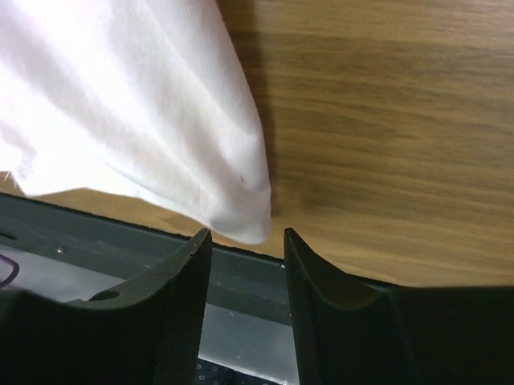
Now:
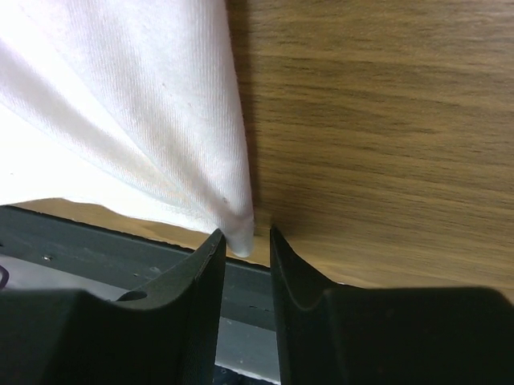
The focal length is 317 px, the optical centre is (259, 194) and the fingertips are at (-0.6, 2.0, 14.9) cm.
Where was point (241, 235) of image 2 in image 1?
[258, 217]
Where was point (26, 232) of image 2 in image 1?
[43, 225]
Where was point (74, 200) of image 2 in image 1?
[100, 189]
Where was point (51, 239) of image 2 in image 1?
[67, 232]
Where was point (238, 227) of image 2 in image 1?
[255, 208]
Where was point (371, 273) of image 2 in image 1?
[365, 261]
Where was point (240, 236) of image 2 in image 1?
[257, 218]
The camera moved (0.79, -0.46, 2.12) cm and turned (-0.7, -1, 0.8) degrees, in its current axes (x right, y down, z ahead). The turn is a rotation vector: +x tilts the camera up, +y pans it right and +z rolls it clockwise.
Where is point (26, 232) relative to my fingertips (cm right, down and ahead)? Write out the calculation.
Same point in image 1: (43, 225)
Lens distortion: small
Without the rotation = (43, 225) rotated by (0.7, 1, -0.8) degrees = (52, 224)
Disparity in x = 52 - 26 = 26 px
Pixels from centre = 52 - 259 = -207 px
Depth = (focal length · move right - pixels from centre · move ahead) / disparity = (317 · 0.79 - (-207) · 2.12) / 26 = (250.43 - (-438.84)) / 26 = 689.27 / 26 = 26.5 cm
Right of the camera ≈ -19.8 cm
Down from the camera ≈ 3.2 cm
From the fingertips = (right, down, depth) - fingertips = (-19.8, 3.2, 26.5) - (-0.6, 2.0, 14.9) = (-19.2, 1.2, 11.6) cm
Between the fingers? no
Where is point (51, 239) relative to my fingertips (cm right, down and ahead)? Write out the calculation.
Same point in image 1: (67, 232)
Lens distortion: small
Without the rotation = (67, 232) rotated by (0.7, 1, -0.8) degrees = (75, 230)
Disparity in x = 75 - 51 = 24 px
Pixels from centre = 75 - 259 = -184 px
Depth = (focal length · move right - pixels from centre · move ahead) / disparity = (317 · 0.79 - (-184) · 2.12) / 24 = (250.43 - (-390.08)) / 24 = 640.51 / 24 = 26.7 cm
Right of the camera ≈ -17.8 cm
Down from the camera ≈ 3.9 cm
From the fingertips = (right, down, depth) - fingertips = (-17.8, 3.9, 26.7) - (-0.6, 2.0, 14.9) = (-17.2, 1.9, 11.8) cm
Between the fingers? no
